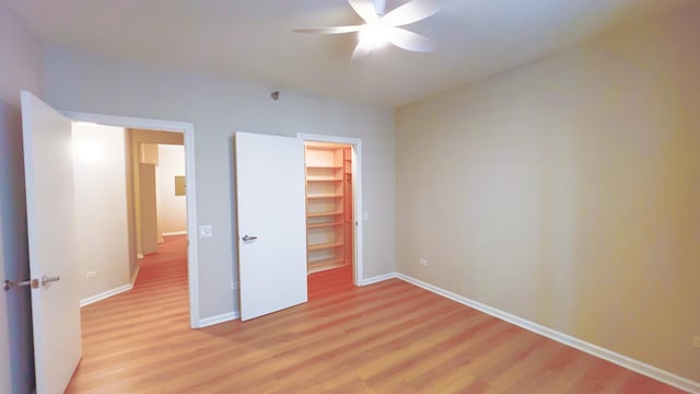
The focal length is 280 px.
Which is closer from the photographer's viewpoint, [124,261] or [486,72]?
[486,72]

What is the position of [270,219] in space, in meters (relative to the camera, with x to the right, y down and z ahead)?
(-0.94, 0.26, 3.28)

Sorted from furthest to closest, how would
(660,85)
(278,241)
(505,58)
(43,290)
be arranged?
1. (278,241)
2. (505,58)
3. (660,85)
4. (43,290)

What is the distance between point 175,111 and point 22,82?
40.4 inches

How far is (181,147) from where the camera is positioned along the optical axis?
8.93 meters

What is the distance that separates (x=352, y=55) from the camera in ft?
7.67

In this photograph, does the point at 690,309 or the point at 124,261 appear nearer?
the point at 690,309

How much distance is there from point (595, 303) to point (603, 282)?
0.67 feet

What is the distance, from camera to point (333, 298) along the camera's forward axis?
12.2ft

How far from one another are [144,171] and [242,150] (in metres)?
4.51

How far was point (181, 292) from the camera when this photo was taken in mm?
3941

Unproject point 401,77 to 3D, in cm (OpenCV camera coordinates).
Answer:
(59, -135, 313)

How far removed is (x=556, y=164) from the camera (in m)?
2.64

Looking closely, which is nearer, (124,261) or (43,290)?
(43,290)

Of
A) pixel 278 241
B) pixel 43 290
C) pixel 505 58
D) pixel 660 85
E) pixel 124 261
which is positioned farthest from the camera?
pixel 124 261

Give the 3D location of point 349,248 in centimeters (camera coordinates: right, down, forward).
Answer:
(-1, 102, 545)

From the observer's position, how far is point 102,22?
2.03m

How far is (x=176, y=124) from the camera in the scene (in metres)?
2.81

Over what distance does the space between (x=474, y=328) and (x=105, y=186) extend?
16.8 feet

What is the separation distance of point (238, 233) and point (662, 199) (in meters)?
3.72

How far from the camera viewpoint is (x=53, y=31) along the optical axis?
83.8 inches

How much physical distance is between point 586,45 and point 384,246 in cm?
328

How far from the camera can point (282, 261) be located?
3.39 metres
